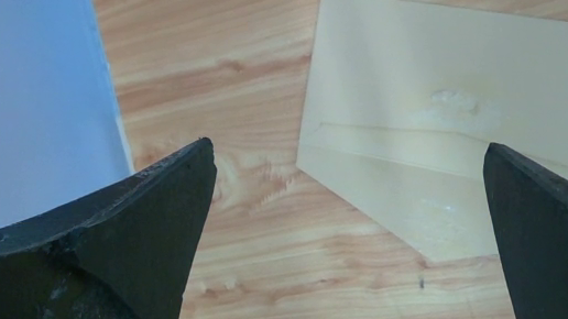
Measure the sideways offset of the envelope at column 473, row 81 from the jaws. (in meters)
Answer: 0.081 m to the right.
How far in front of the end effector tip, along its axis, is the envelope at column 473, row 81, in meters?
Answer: 0.125 m.
